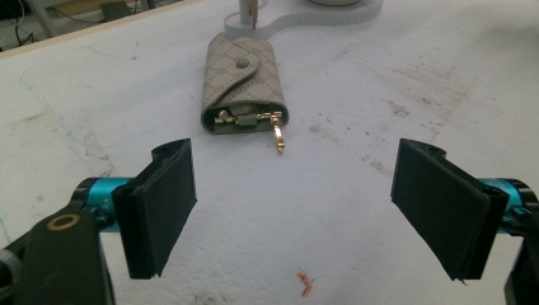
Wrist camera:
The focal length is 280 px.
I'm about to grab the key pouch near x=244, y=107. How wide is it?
0.056 m.
